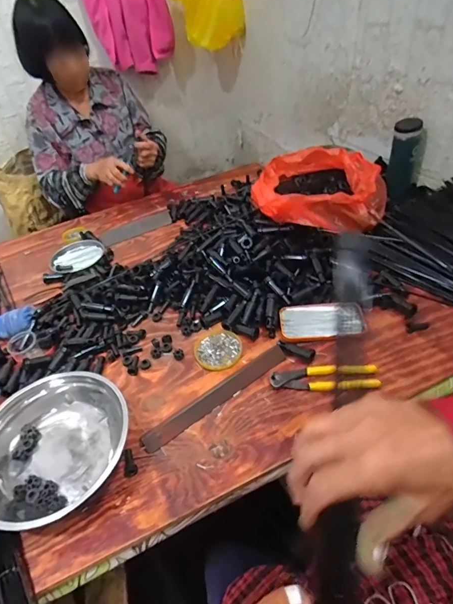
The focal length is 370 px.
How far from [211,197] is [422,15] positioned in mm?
627

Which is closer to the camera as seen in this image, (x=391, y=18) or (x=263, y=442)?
(x=263, y=442)

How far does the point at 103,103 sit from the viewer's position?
4.247 feet

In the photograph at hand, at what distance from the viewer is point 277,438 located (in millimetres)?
531

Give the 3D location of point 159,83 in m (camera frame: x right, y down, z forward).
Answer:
(-0.305, -0.990, 1.700)

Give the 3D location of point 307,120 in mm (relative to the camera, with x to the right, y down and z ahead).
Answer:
(284, -633, 1321)

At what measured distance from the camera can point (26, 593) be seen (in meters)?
0.417

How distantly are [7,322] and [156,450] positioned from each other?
0.430 m

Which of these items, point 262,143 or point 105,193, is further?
point 262,143

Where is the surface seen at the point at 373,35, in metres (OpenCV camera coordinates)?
(0.362, -0.654, 0.938)

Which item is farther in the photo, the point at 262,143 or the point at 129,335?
the point at 262,143

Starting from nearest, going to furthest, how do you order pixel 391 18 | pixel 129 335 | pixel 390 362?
pixel 390 362 < pixel 129 335 < pixel 391 18

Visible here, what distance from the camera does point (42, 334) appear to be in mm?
710

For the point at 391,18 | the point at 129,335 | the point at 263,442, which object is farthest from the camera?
the point at 391,18

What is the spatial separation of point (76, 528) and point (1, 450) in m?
0.181

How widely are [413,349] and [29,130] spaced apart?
53.15 inches

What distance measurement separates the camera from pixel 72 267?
0.918 meters

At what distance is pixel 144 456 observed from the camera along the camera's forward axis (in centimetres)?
53.3

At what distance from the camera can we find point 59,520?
473 mm

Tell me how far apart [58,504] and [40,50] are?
1212 millimetres

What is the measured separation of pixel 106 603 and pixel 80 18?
196.1 centimetres

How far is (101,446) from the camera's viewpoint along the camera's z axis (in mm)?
555

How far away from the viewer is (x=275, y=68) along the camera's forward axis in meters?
1.359
